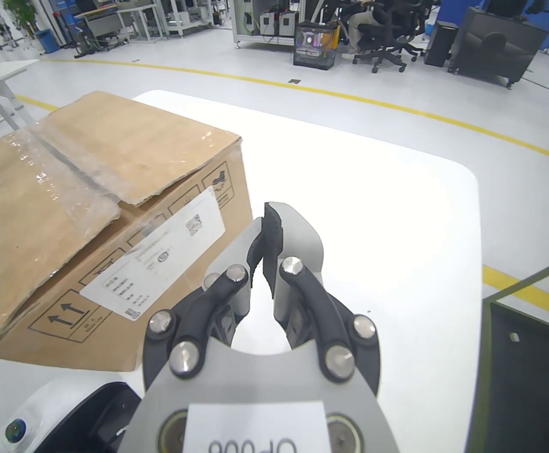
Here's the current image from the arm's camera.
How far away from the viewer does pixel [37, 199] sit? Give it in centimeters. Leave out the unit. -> 16.7
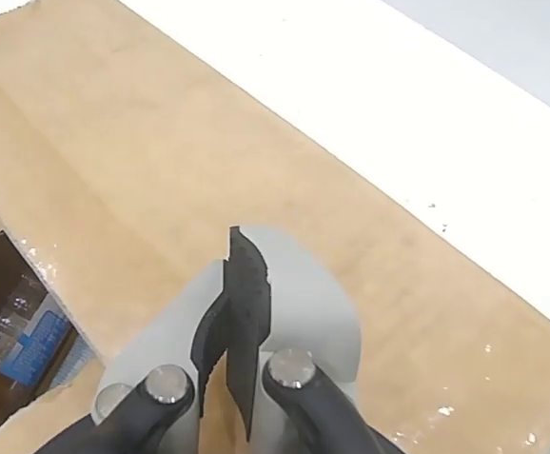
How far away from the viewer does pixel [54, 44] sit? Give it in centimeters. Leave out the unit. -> 23.1
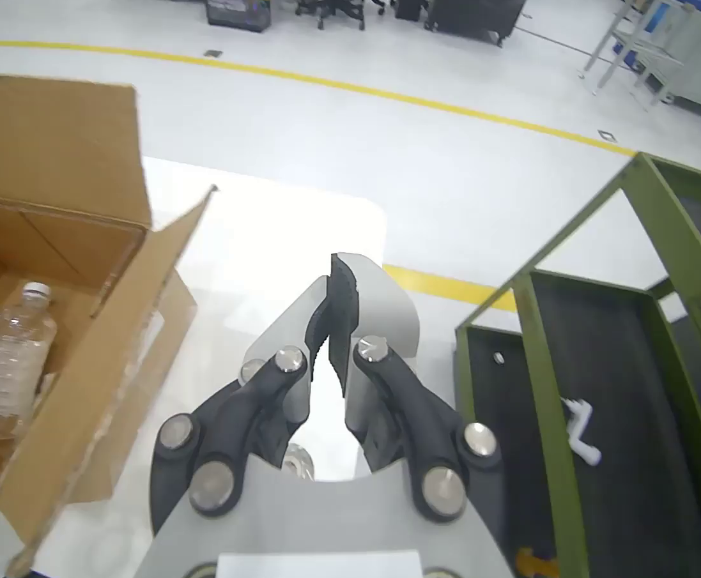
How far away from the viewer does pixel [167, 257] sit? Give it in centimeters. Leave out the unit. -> 19.4
